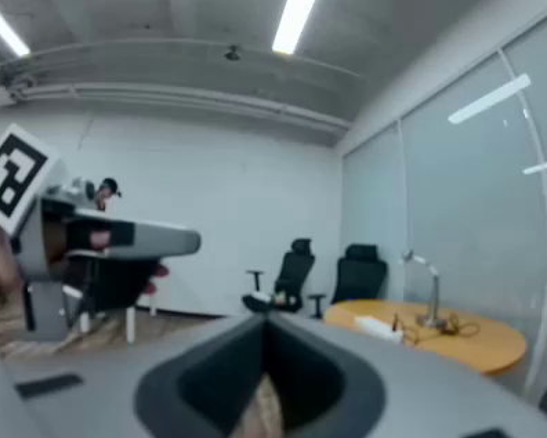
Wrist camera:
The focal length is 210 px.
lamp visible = Yes.
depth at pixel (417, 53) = 1.41m.
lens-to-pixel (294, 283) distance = 2.24m.
